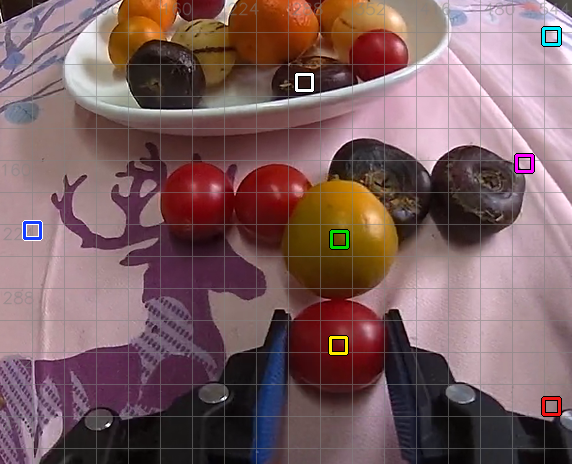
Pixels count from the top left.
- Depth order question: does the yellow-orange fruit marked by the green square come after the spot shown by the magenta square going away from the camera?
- No.
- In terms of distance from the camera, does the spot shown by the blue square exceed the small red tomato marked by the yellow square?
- Yes.
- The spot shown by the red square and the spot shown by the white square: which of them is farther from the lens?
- The spot shown by the white square.
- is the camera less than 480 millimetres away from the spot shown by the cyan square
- Yes.
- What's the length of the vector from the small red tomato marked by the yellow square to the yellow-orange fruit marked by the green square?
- 30 millimetres.
